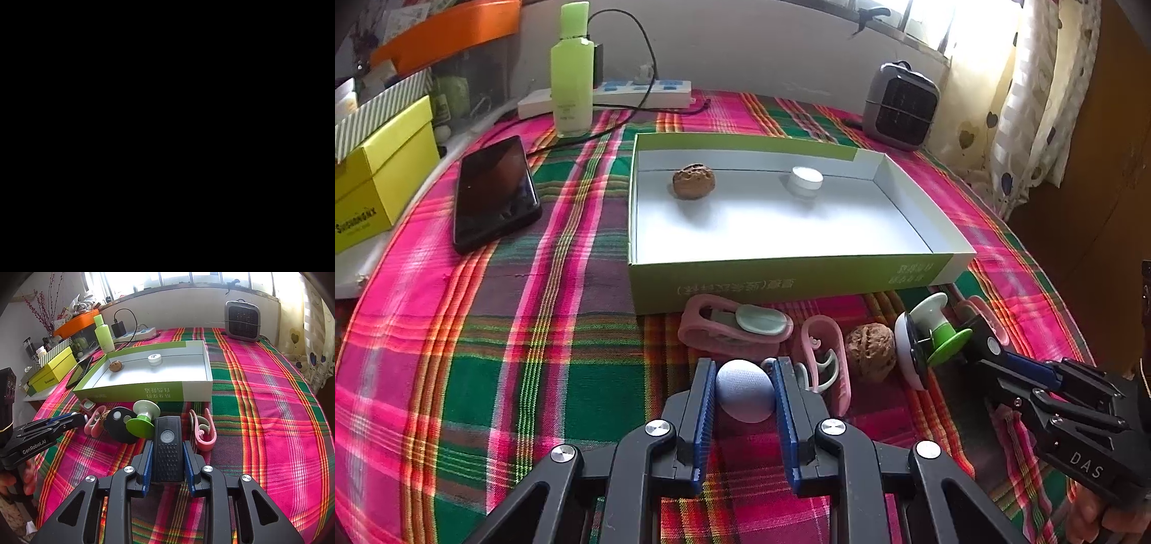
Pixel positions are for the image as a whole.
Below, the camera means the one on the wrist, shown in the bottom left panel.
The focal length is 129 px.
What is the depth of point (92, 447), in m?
0.153
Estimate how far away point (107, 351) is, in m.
0.383
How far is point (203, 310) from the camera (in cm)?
43.5
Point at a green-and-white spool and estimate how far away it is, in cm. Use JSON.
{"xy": [142, 418], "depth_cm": 13.6}
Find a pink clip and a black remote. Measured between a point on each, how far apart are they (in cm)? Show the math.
Pink clip: pixel (202, 433), depth ≈ 12.5 cm
Black remote: pixel (168, 448), depth ≈ 10.9 cm
Difference across the image ≈ 3.6 cm
Depth difference = 12.5 − 10.9 = 1.6 cm
Distance = √(difference across the image² + depth difference²) = √(3.6² + 1.6²) = 3.9 cm
